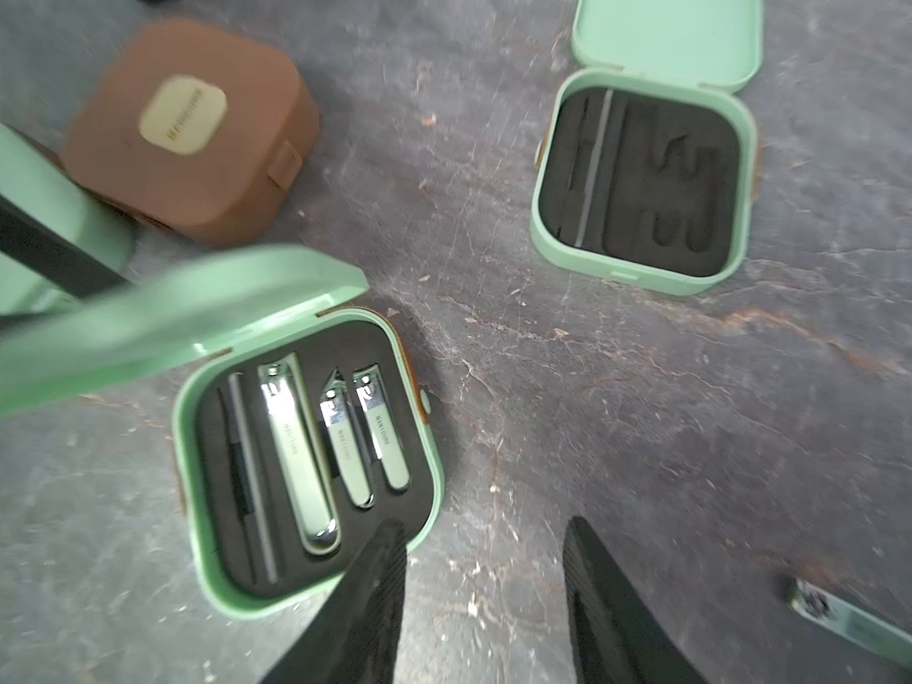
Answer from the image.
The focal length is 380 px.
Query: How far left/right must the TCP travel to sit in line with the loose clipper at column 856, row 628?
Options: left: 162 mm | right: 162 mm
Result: right: 162 mm
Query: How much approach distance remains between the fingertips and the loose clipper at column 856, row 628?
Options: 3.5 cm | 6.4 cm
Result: 3.5 cm
